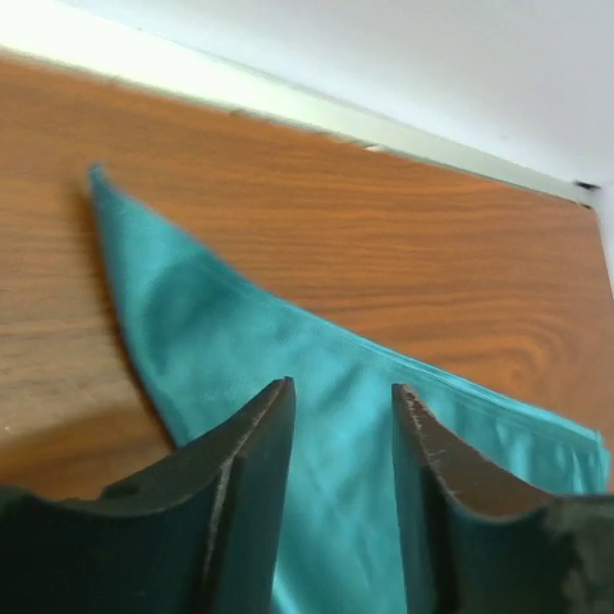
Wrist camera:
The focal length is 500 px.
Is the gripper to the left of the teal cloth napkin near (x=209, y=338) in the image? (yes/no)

No

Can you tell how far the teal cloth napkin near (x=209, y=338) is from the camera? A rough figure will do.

0.20m

